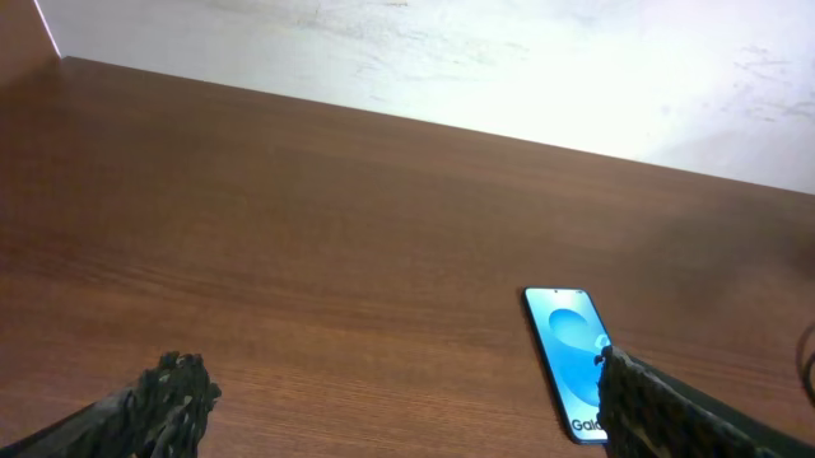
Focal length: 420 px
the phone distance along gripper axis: 25.8 cm
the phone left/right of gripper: Right
